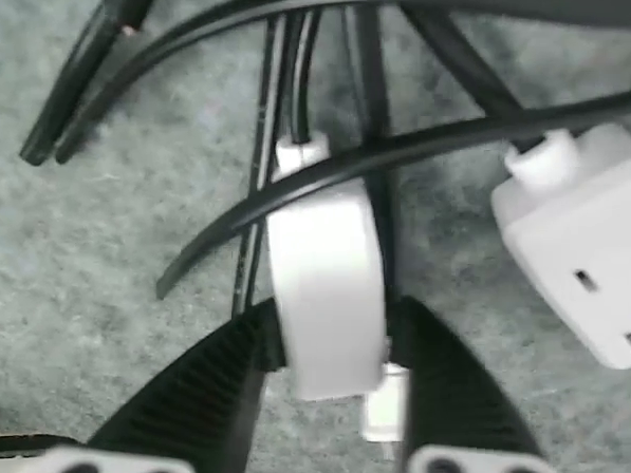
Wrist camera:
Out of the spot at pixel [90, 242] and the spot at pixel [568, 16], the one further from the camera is the spot at pixel [90, 242].
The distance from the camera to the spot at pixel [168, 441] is 81 mm.
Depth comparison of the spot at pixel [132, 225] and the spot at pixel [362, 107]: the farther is the spot at pixel [132, 225].
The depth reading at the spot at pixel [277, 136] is 109 mm.
